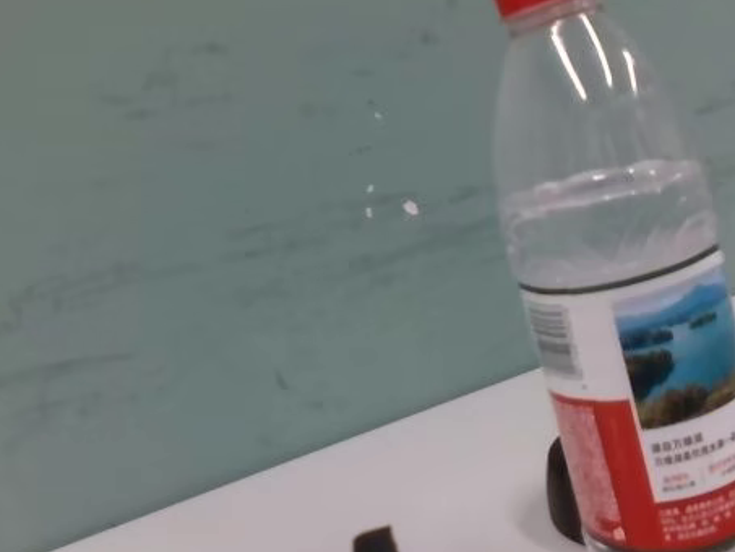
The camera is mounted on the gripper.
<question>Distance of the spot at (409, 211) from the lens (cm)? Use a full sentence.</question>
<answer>From the viewpoint of this photo, the spot at (409, 211) is 58.8 cm away.</answer>
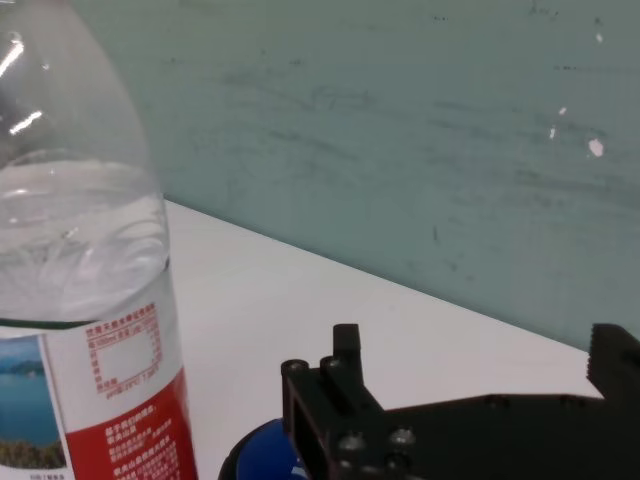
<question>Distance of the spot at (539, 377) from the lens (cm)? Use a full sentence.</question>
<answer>From the viewpoint of this photo, the spot at (539, 377) is 34.5 cm away.</answer>
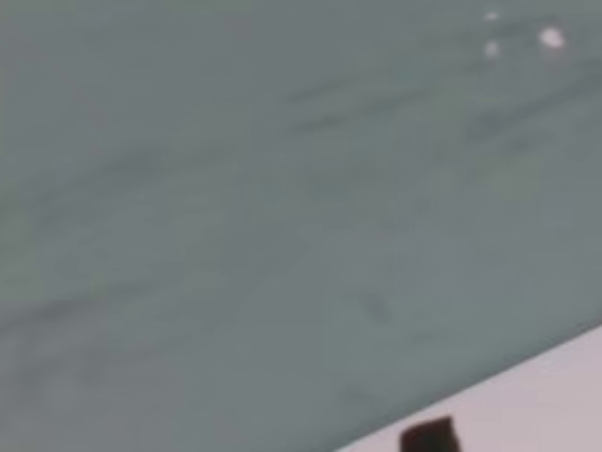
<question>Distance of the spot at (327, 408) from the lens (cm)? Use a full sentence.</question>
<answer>From the viewpoint of this photo, the spot at (327, 408) is 54.4 cm away.</answer>
